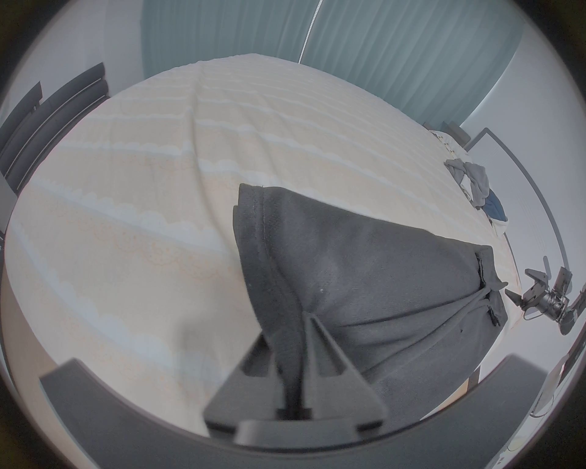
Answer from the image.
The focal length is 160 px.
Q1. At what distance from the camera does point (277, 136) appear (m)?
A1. 0.175

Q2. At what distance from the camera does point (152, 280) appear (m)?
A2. 0.076

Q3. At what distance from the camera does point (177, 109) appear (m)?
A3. 0.158

